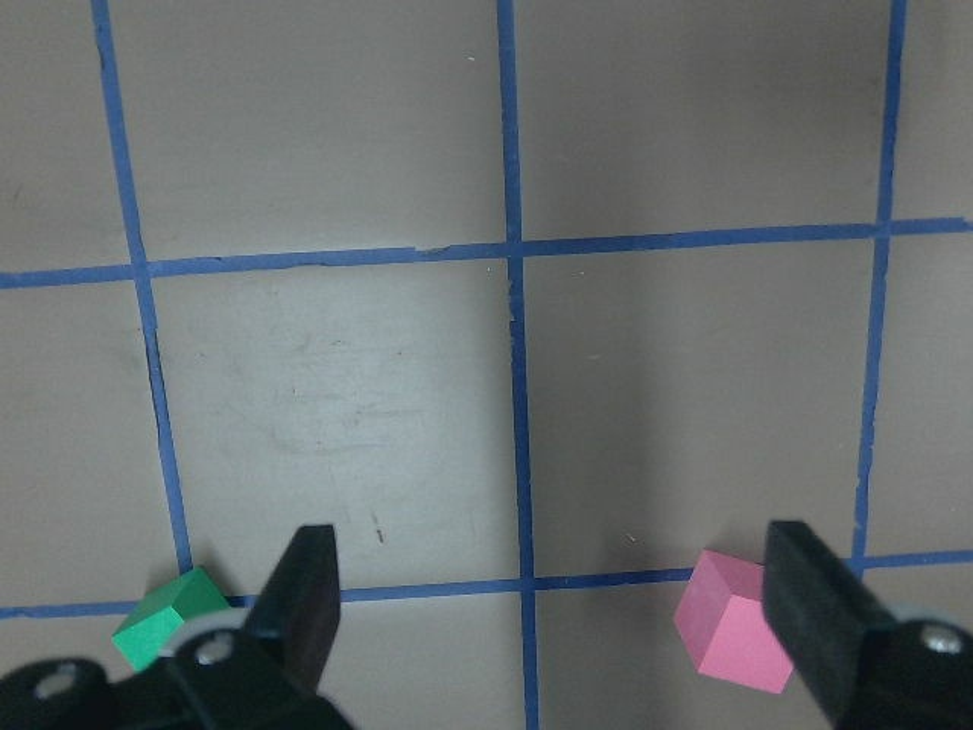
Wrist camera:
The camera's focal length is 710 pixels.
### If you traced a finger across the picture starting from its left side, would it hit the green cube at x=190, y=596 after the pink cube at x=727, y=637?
no

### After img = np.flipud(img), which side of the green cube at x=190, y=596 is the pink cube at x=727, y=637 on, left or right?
right

